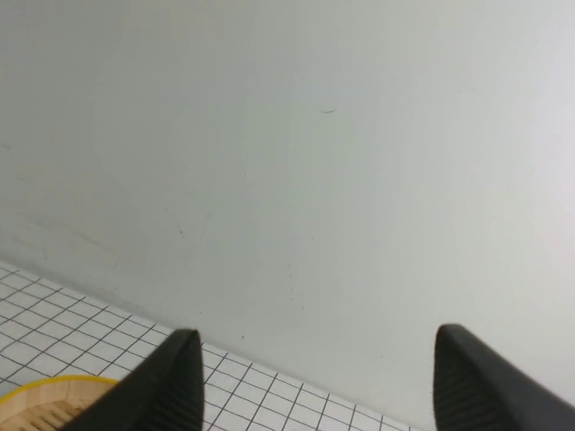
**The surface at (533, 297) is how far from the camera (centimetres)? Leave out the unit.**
78.9

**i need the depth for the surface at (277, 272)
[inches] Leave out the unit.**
35.8

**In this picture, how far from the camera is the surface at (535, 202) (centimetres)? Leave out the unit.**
75.0

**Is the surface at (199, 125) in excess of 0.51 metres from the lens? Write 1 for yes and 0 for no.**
1

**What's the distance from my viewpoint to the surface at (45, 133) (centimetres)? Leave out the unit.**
97.3

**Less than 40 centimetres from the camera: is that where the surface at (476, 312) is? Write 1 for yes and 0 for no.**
0

